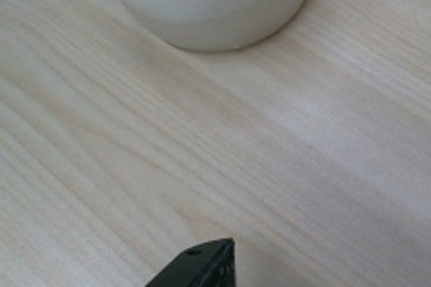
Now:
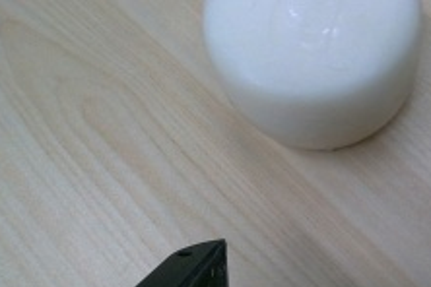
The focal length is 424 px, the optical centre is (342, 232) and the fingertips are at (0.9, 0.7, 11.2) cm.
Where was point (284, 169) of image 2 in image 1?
[193, 77]
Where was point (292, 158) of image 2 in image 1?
[197, 63]
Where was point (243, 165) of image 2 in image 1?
[149, 78]
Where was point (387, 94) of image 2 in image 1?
out of view
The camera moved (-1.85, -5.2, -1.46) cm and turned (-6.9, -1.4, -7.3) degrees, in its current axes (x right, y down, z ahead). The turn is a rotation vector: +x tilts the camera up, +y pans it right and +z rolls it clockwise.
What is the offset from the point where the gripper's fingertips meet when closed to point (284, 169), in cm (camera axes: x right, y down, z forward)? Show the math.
Same point in image 1: (193, 77)
Lens distortion: small
Without the rotation = (193, 77) rotated by (6.9, 1.4, 7.3) degrees = (222, -1)
Shift in y = -1 - 169 = -170 px
Pixels from centre = -1 - 232 = -233 px
Depth = (focal length * move down - pixels from centre * move ahead) / shift = (424 * (-5.2) - (-233) * (-1.46)) / (-170) = (-2204.8 - 340.18) / (-170) = -2544.98 / (-170) = 15.0 cm
Right of the camera = (x - centre x) * depth / focal length = (284 - 342) * 15.0 / 424 = -2.1 cm
Down from the camera = (y - centre y) * depth / focal length = (169 - 232) * 15.0 / 424 = -2.2 cm
Offset = (right, down, depth) - fingertips = (-2.1, -2.2, 15.0) - (0.9, 0.7, 11.2) = (-3.0, -2.9, 3.8) cm
Would closing now pinch that exact spot? no
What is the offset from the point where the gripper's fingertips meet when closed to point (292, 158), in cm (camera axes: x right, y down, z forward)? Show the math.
Same point in image 1: (197, 63)
Lens distortion: small
Without the rotation = (197, 63) rotated by (6.9, 1.4, 7.3) degrees = (227, -16)
Shift in y = -16 - 158 = -174 px
Pixels from centre = -16 - 232 = -248 px
Depth = (focal length * move down - pixels from centre * move ahead) / shift = (424 * (-5.2) - (-248) * (-1.46)) / (-174) = (-2204.8 - 362.08) / (-174) = -2566.88 / (-174) = 14.8 cm
Right of the camera = (x - centre x) * depth / focal length = (292 - 342) * 14.8 / 424 = -1.7 cm
Down from the camera = (y - centre y) * depth / focal length = (158 - 232) * 14.8 / 424 = -2.6 cm
Offset = (right, down, depth) - fingertips = (-1.7, -2.6, 14.8) - (0.9, 0.7, 11.2) = (-2.6, -3.3, 3.6) cm
Would closing now pinch that exact spot? no
